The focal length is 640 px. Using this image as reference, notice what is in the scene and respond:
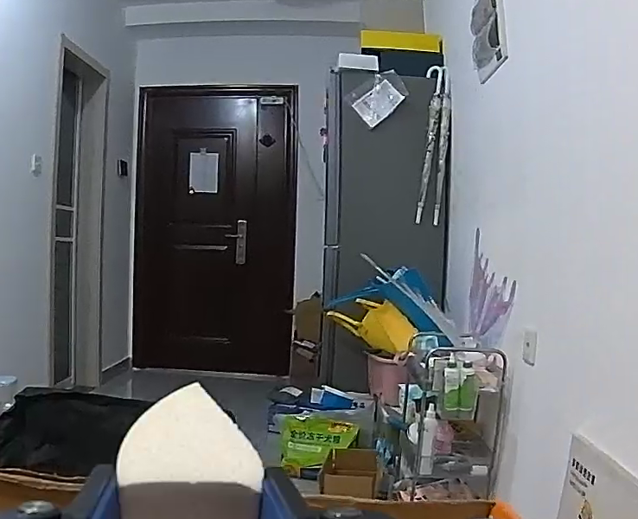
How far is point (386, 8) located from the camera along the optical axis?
356.8 centimetres

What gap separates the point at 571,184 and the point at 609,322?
0.38 m

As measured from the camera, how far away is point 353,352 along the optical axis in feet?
9.45

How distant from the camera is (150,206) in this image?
4.69 meters

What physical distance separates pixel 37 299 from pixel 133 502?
3.27 meters

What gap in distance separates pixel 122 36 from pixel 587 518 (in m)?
4.26

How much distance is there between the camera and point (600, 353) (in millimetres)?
1253

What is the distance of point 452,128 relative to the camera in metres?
2.82

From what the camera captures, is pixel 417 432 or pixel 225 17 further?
pixel 225 17

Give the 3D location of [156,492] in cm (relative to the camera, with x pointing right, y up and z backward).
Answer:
(-3.3, -4.9, -12.5)

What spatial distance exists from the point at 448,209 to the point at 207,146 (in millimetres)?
2345

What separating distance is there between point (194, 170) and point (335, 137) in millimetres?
2027

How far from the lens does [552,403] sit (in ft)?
4.87

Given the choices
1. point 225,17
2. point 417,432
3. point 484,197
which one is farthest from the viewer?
point 225,17

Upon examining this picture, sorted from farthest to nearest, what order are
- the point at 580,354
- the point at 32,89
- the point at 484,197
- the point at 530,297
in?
the point at 32,89 → the point at 484,197 → the point at 530,297 → the point at 580,354

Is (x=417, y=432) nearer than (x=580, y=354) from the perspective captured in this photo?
No

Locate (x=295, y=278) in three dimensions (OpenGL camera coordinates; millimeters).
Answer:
(-173, -135, -4704)

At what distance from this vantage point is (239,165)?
184.91 inches

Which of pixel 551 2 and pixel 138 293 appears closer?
pixel 551 2

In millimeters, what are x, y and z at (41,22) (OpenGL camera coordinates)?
(-1368, 1262, -2949)

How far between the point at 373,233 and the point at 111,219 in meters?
2.14

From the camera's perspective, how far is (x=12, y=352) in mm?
2777

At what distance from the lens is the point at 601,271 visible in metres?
1.28
